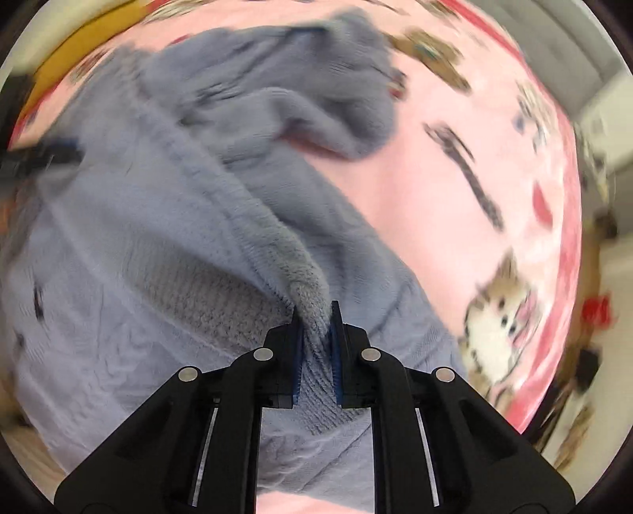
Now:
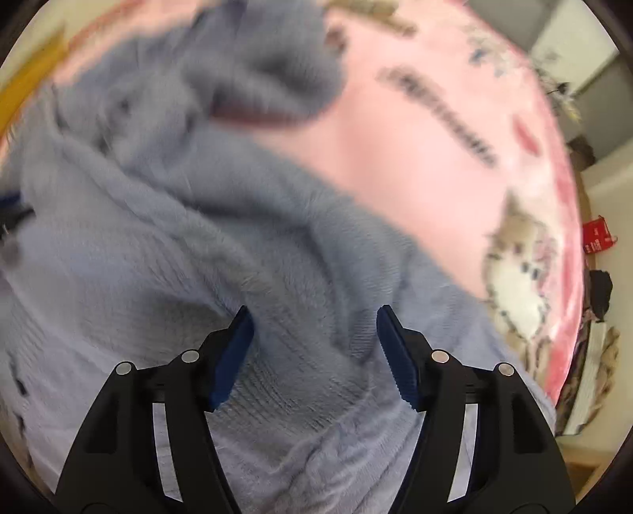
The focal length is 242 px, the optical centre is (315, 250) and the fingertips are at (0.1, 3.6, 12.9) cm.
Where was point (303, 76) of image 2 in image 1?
[362, 119]
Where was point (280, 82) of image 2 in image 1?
[342, 121]
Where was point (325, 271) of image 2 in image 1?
[342, 282]
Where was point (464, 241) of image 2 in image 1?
[456, 288]
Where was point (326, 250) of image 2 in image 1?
[348, 267]
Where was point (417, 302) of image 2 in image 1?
[402, 321]
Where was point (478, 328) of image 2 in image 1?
[447, 354]
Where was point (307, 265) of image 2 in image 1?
[331, 274]
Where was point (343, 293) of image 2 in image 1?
[352, 301]
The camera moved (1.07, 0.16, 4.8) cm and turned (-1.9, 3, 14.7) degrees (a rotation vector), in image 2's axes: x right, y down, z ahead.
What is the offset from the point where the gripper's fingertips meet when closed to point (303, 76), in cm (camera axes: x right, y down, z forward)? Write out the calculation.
Same point in image 1: (362, 119)
Lens distortion: too large to triangulate
Depth by eye ≈ 15.5 cm
Right of the camera ≈ -0.9 cm
Down from the camera ≈ -13.8 cm
Offset = (right, down, depth) − fingertips = (-0.9, -13.8, 15.5) − (0.1, 3.6, 12.9) = (-1.0, -17.4, 2.6) cm
Between the fingers? no
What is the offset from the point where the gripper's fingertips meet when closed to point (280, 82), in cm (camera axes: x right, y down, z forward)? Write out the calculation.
Same point in image 1: (342, 121)
Lens distortion: too large to triangulate
Depth by eye ≈ 15.7 cm
Right of the camera ≈ -2.8 cm
Down from the camera ≈ -13.3 cm
Offset = (right, down, depth) − fingertips = (-2.8, -13.3, 15.7) − (0.1, 3.6, 12.9) = (-2.9, -16.9, 2.8) cm
Between the fingers? no
